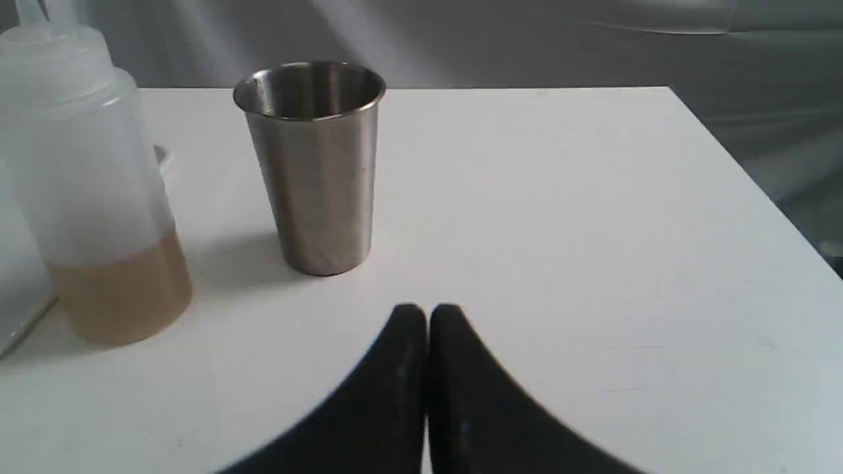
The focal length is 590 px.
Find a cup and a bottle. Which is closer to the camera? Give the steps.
Cup: at (315, 171), depth ≈ 34.6 cm
Bottle: at (93, 191), depth ≈ 28.7 cm
Comparison: 28.7 < 34.6
Answer: bottle
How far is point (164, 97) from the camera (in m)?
0.631
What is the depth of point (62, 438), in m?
0.291
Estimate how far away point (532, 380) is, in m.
0.335
